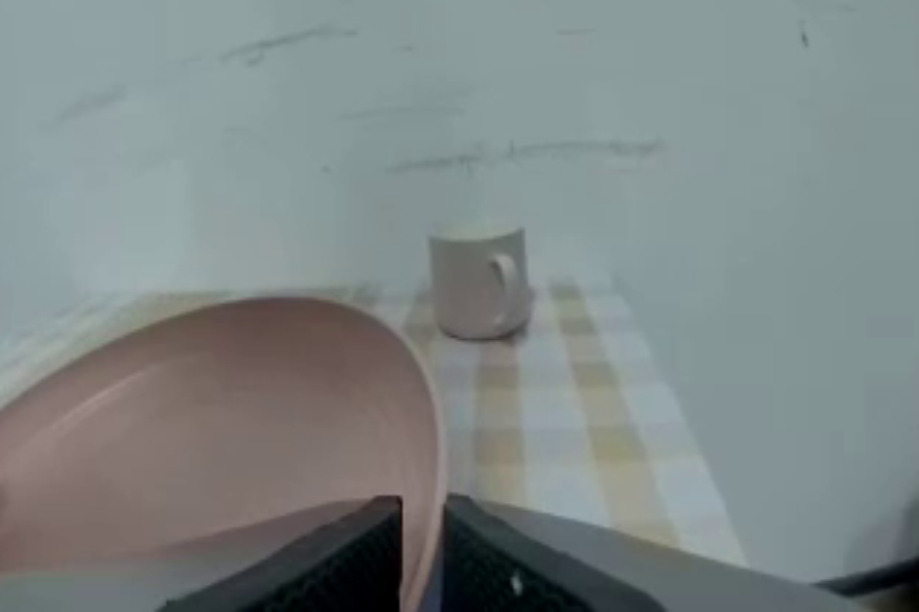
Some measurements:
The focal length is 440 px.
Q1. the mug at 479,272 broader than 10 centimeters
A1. No.

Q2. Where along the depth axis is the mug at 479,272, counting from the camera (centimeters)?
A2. About 34.3 centimeters.

